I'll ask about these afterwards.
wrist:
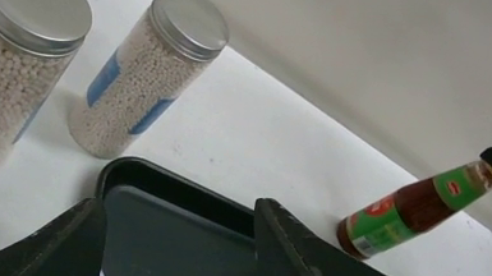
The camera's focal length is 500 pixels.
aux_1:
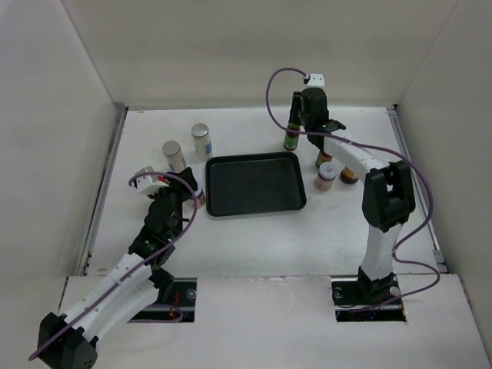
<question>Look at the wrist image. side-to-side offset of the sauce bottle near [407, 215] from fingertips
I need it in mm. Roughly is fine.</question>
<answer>right by 226 mm</answer>
